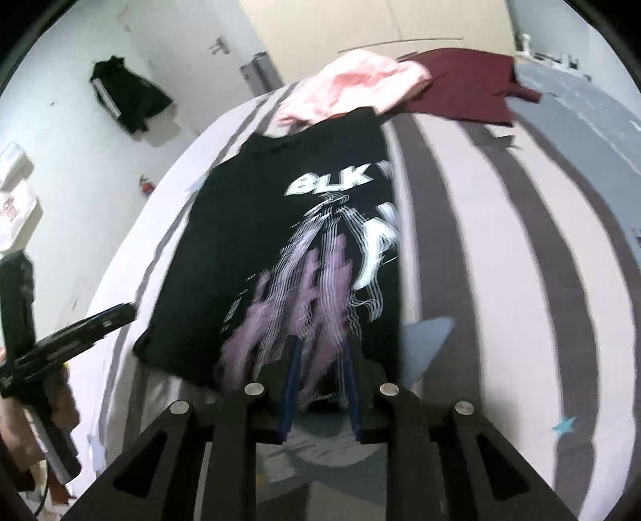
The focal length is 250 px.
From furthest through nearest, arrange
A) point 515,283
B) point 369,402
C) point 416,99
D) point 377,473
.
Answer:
point 416,99 → point 515,283 → point 377,473 → point 369,402

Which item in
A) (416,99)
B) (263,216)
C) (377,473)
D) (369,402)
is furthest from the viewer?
(416,99)

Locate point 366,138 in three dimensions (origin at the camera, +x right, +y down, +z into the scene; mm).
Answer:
(53, -157, 240)

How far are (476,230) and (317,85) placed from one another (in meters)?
0.424

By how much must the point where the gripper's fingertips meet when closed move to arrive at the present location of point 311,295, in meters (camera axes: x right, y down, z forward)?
(-0.005, -0.027, 0.020)

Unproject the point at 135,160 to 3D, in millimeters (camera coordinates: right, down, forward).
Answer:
(-1542, -1003, 1491)

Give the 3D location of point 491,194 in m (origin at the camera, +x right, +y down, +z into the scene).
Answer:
(0.146, -0.072, 0.163)

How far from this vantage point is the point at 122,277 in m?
0.352

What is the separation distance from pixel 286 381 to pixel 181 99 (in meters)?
2.767

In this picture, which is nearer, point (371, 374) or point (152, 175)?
point (371, 374)

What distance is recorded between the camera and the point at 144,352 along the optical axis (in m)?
0.197

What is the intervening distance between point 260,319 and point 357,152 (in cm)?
18.8

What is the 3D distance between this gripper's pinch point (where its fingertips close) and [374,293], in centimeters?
4.6

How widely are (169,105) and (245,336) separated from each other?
2742 mm

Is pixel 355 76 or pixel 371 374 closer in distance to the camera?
pixel 371 374

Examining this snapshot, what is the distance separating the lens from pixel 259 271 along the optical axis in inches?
7.17

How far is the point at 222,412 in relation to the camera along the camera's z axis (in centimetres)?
6.3

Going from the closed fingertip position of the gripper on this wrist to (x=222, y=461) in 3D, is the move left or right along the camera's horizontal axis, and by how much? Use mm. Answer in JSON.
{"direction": "left", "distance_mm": 25}

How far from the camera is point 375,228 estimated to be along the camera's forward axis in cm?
16.8

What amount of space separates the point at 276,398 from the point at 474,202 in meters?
0.196

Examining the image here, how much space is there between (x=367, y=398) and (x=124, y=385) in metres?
0.300

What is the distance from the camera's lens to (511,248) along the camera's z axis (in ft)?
0.445

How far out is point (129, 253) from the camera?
0.394m

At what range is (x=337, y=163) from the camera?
8.88 inches

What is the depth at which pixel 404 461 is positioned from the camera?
0.047 meters

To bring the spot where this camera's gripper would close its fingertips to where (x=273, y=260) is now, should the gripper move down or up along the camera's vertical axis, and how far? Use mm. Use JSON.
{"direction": "up", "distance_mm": 50}
